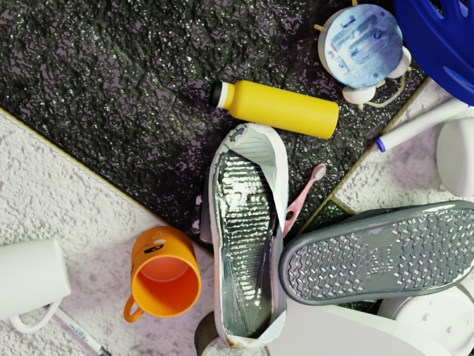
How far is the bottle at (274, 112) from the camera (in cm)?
73.4
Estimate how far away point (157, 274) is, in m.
0.72
